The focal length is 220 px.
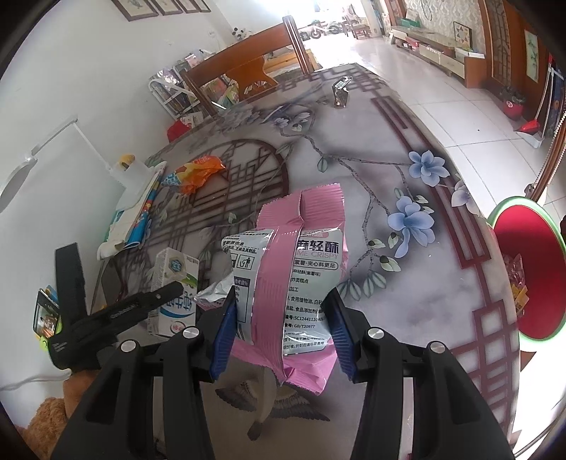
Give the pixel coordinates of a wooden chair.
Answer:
(247, 71)

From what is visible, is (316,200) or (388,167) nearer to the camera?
(316,200)

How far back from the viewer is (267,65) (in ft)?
4.803

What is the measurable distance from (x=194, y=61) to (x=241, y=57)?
996mm

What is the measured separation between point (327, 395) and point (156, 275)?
9.40 inches

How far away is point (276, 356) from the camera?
0.094 m

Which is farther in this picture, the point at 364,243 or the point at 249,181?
the point at 249,181

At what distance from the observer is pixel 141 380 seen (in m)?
0.050

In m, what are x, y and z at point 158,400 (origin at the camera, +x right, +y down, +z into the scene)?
(-0.156, 0.203, 0.181)

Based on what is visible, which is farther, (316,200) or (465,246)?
(465,246)

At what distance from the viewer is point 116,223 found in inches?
20.45

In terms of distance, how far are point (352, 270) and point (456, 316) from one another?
0.117 m

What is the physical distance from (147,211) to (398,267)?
54.0 cm

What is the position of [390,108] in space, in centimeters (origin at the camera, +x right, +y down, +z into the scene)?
(18.8, -23.0, 30.1)

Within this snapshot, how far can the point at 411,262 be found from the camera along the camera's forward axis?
0.186m

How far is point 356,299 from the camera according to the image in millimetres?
194

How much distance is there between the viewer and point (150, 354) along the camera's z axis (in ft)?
0.204

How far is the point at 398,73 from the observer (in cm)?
163.3
